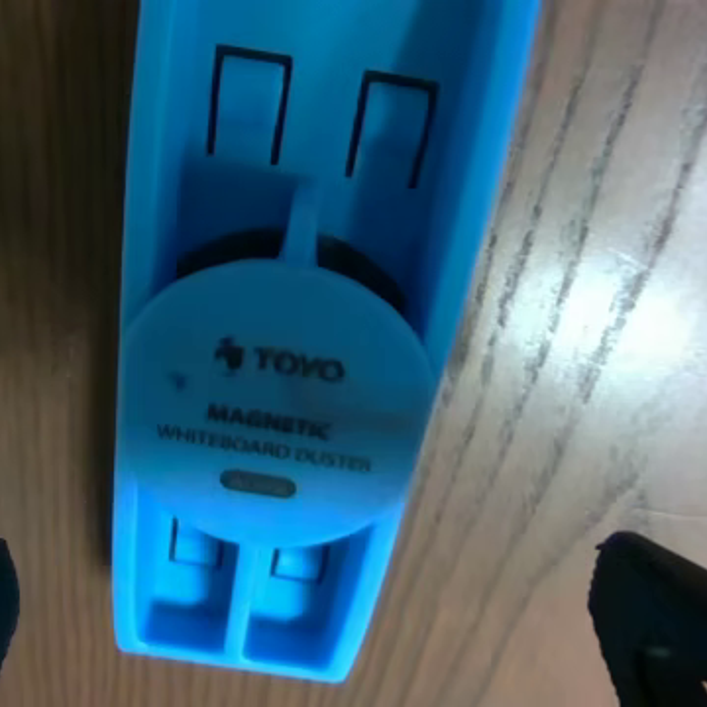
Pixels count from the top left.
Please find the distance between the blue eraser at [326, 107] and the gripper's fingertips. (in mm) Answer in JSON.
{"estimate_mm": 73}
